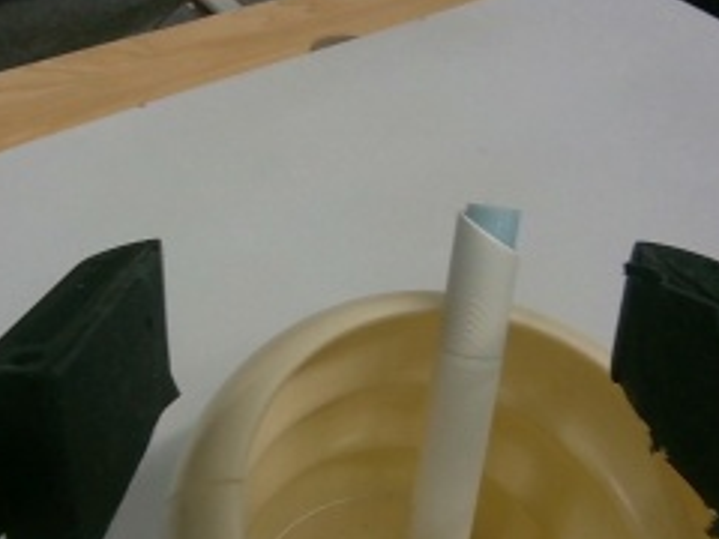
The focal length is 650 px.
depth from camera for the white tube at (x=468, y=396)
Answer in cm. 12.1 cm.
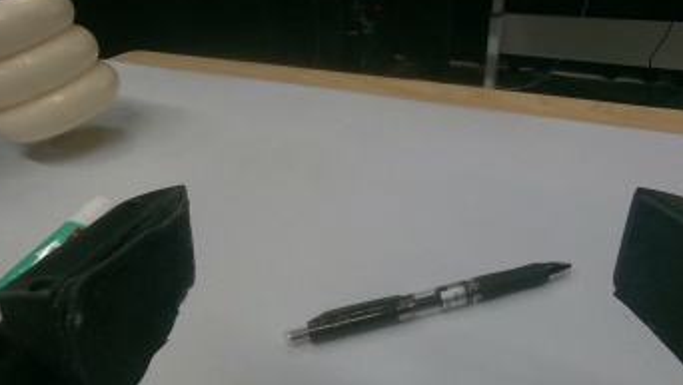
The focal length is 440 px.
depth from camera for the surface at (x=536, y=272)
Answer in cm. 21.9 cm.
